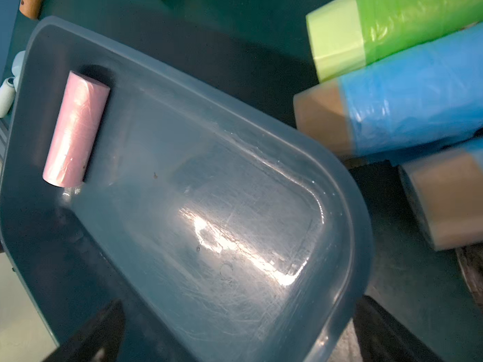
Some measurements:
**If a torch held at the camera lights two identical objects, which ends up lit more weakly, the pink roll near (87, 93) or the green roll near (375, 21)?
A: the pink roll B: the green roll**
A: the pink roll

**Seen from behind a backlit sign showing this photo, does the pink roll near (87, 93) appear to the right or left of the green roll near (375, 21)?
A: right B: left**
A: right

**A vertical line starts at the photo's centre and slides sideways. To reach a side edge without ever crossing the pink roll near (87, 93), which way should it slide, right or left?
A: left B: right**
B: right

